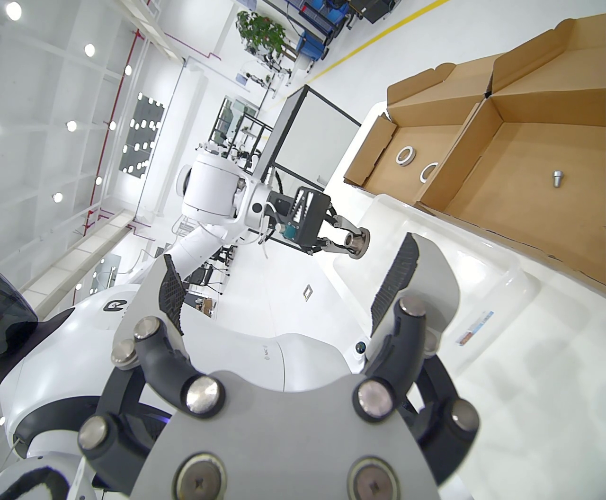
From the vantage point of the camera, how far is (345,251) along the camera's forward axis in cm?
38.3

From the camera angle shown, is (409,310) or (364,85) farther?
(364,85)

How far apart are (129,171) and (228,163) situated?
665.8 cm

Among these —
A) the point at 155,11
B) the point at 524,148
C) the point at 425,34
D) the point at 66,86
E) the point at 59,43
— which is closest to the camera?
the point at 524,148

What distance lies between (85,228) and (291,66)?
235.16 inches

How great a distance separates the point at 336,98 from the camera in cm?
318.9

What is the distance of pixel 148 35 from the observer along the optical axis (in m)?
4.31

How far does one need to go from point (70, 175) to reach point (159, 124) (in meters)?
2.14

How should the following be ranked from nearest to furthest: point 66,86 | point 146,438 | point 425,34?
point 146,438
point 425,34
point 66,86

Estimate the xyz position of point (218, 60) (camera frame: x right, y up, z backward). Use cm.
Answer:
(-152.6, 395.5, -469.9)

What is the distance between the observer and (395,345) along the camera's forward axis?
0.215 ft

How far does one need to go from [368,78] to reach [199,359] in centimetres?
314.9

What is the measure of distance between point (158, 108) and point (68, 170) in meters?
2.29

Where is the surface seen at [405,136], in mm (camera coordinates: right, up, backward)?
(325, 303, -614)

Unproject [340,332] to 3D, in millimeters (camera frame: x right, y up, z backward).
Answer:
(369, -646, -1645)

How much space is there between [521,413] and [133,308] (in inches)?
16.46

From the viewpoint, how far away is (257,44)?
3330 mm

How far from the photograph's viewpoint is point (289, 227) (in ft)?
0.90

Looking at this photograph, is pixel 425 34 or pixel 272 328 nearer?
pixel 425 34

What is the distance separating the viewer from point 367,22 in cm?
303.4

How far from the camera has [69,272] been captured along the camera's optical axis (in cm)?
454.5

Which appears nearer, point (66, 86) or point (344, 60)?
point (344, 60)

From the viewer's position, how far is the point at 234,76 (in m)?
4.82
